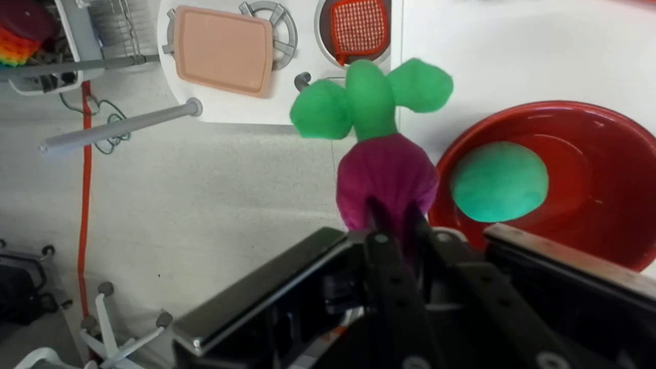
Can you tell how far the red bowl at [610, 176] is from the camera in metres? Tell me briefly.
It's roughly 0.286 m from the lens.
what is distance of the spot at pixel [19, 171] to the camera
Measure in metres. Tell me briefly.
Roughly 1.901 m.
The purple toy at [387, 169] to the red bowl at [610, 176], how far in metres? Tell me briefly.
It comes to 0.227 m.
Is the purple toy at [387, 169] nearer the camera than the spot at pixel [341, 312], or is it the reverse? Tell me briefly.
The spot at pixel [341, 312] is closest.
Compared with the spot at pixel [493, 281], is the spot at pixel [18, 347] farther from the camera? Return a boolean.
True
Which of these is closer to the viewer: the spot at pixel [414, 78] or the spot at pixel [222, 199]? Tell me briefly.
The spot at pixel [414, 78] is closer.
